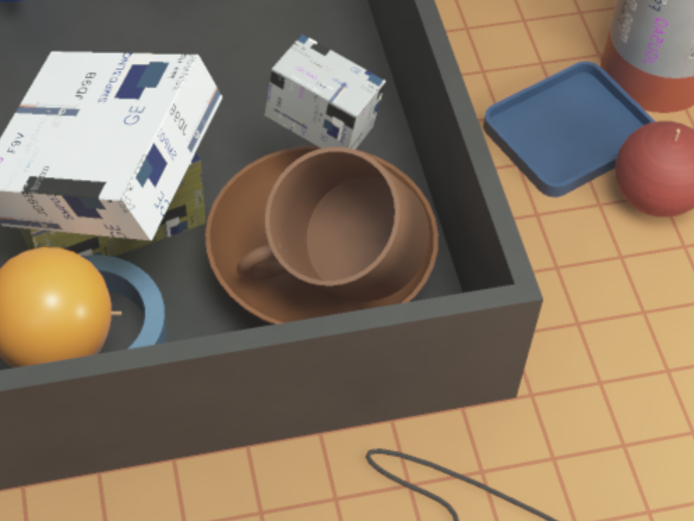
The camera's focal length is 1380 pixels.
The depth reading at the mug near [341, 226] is 38.2 inches.
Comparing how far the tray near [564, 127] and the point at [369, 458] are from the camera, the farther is the tray near [564, 127].
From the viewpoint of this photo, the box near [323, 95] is 35.5 inches away.
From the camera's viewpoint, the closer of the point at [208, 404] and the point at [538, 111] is the point at [208, 404].
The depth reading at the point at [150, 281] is 37.2 inches.
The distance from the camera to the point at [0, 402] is 31.3 inches.
